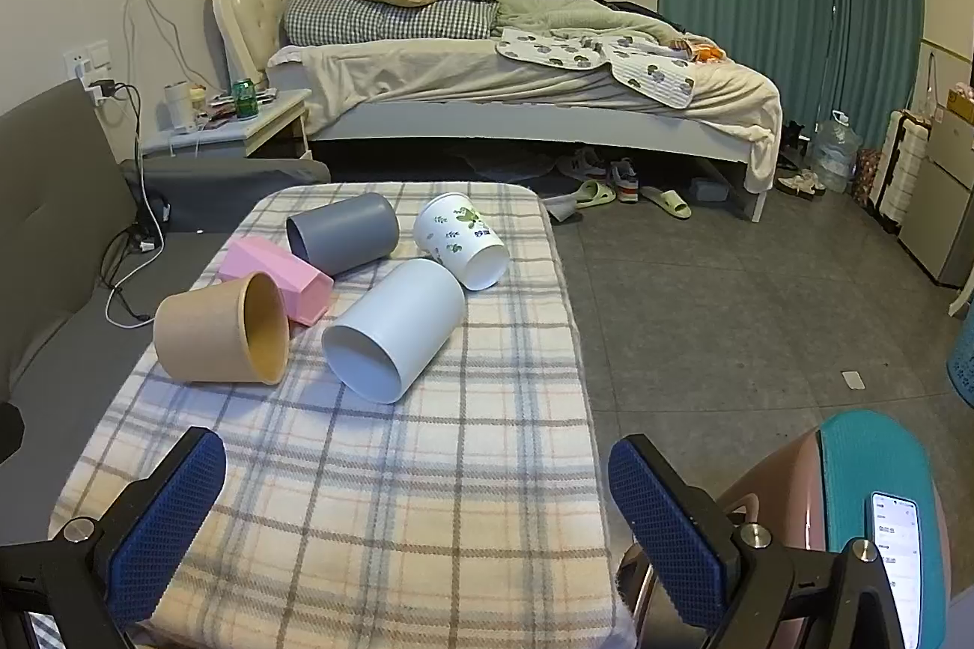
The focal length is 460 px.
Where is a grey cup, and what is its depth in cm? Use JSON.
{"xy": [343, 243], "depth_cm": 43.9}
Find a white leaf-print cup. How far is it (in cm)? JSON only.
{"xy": [461, 241], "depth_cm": 41.4}
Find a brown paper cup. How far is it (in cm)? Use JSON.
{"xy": [221, 338], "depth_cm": 30.7}
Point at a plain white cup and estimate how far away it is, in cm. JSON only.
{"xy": [395, 327], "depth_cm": 30.8}
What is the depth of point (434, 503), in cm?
26.7
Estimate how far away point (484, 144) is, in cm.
192.3
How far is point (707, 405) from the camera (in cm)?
88.9
